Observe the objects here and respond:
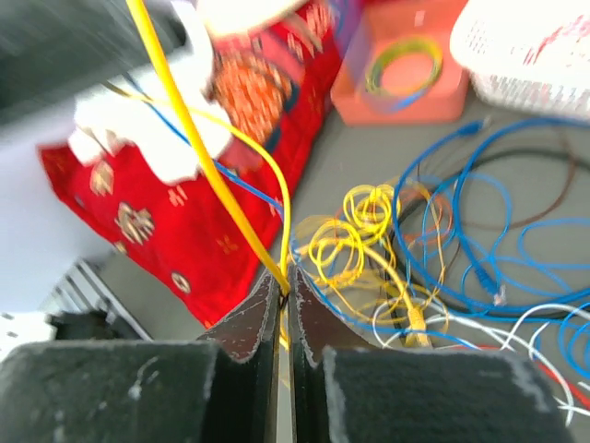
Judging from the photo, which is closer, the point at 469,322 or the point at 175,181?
the point at 469,322

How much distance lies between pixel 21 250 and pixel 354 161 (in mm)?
625

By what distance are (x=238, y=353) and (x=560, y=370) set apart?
1.221ft

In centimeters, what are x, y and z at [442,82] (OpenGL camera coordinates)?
(22.1, 21.3, -53.8)

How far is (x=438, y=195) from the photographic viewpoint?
45.4 cm

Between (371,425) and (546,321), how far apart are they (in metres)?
0.398

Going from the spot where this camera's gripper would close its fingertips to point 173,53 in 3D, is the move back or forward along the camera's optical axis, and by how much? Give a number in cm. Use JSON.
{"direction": "back", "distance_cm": 3.2}

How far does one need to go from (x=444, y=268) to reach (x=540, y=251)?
0.317ft

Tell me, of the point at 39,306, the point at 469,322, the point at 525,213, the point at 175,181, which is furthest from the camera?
the point at 39,306

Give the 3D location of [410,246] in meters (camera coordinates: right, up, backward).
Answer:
(0.140, -0.027, -0.437)

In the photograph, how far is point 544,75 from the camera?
0.376m

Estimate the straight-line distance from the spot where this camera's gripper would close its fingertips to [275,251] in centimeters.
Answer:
38.2

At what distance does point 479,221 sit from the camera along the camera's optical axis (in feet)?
1.375

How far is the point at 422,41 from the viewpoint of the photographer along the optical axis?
582mm

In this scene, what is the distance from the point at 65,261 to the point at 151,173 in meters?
0.373

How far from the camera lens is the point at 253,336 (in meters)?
0.079

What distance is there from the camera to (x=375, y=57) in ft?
2.033

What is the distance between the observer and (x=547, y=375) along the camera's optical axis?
0.322 m

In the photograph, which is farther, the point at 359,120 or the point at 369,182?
the point at 359,120

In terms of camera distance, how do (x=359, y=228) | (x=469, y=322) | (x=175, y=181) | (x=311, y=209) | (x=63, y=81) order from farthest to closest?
1. (x=311, y=209)
2. (x=175, y=181)
3. (x=359, y=228)
4. (x=469, y=322)
5. (x=63, y=81)

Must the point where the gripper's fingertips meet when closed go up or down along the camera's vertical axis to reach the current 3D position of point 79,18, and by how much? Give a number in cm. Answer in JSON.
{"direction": "up", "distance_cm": 8.1}

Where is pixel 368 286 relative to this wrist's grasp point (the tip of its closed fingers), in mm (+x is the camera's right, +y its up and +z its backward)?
(93, -55, -291)

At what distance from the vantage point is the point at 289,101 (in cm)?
53.9

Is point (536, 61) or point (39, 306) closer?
point (536, 61)

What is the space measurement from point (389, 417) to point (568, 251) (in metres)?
0.431

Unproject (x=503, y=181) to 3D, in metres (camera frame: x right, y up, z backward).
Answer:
(0.250, 0.052, -0.429)

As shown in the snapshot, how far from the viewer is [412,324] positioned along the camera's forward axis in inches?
15.09
